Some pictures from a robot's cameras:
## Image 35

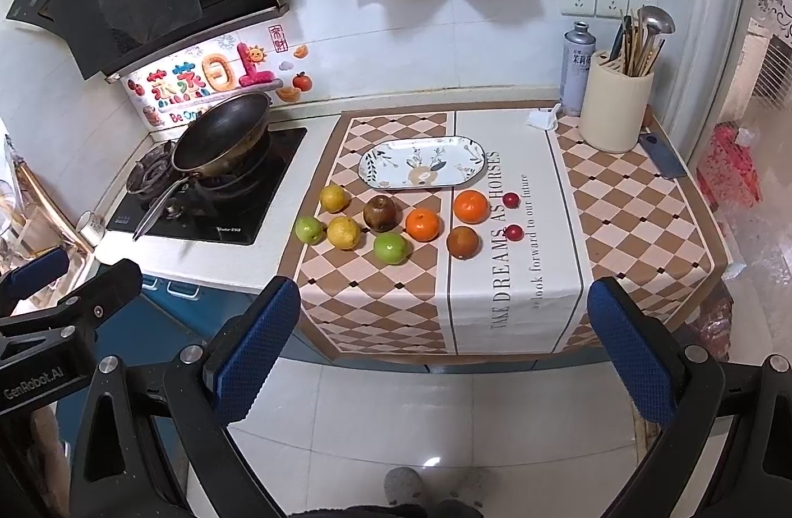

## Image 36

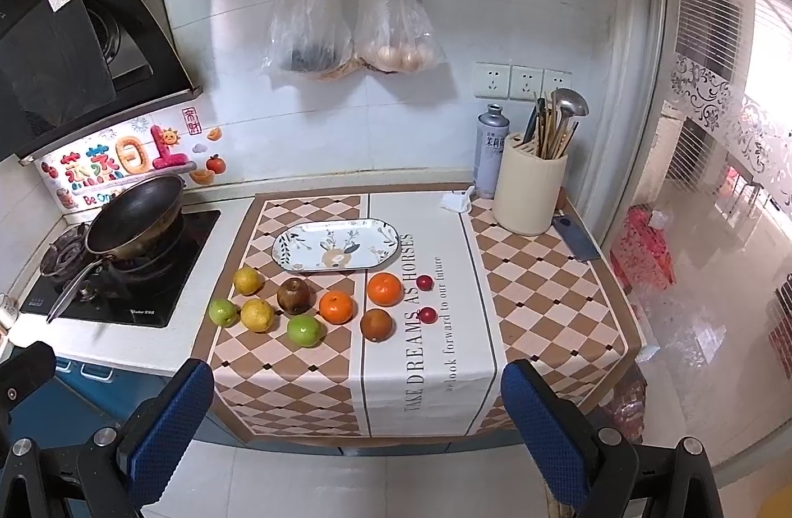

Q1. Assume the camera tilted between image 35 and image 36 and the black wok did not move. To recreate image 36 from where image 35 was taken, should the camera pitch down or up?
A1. Up

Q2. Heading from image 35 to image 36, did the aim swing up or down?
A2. Up

